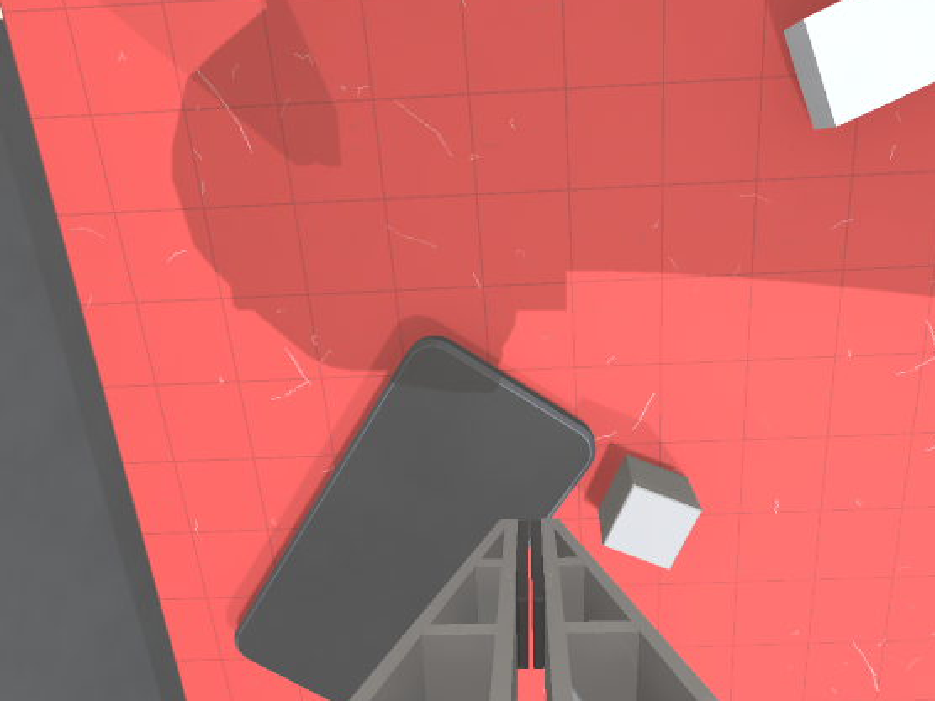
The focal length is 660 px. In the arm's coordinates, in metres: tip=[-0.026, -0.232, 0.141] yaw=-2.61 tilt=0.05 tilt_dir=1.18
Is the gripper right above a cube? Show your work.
Cube: at (648, 511)
Going straight down, the gripper lands at: (537, 416)
Error right in the picture ≈ 0.035 m
Error up in the picture ≈ -0.026 m
Picture right, in the arm's axes = (cos(yaw), sin(yaw)) = (cos(-2.61), sin(-2.61)) = (-0.862, -0.507)
Picture up, in the arm's axes = (-sin(yaw), cos(yaw)) = (0.507, -0.862)
Move = error right × picture right + error up × picture up = 0.035 × (-0.862, -0.507) + (-0.026) × (0.507, -0.862) = (-0.043, 0.005) m
Goal = tip + move = (-0.026, -0.232) + (-0.043, 0.005) = (-0.069, -0.227) m
Length of the move = √((-0.043)² + 0.005²) = 0.043 m
Lined up (within 0.02 m)? 0.043 ≥ 0.02, so no
